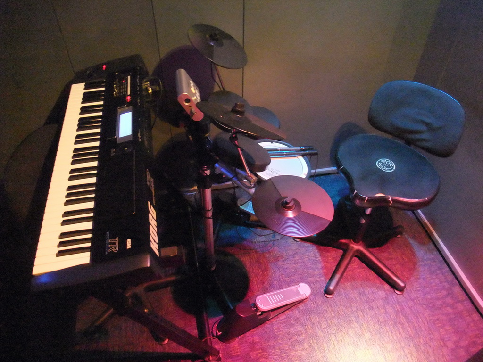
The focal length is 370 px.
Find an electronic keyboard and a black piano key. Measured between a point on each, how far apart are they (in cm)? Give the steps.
Electronic keyboard: at (101, 182), depth ≈ 122.8 cm
Black piano key: at (73, 250), depth ≈ 105.9 cm
Gap in the image plane ≈ 19.8 cm
Depth gap = 122.8 - 105.9 = 16.9 cm
Total distance = √(gap in the image plane² + depth gap²) = √(19.8² + 16.9²) = 26.0 cm
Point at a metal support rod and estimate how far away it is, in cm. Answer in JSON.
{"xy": [208, 221], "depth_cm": 157.8}
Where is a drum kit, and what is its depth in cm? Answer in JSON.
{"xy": [270, 180], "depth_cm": 133.1}
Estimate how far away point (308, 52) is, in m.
2.022
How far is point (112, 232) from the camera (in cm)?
108.4
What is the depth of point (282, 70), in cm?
205.9
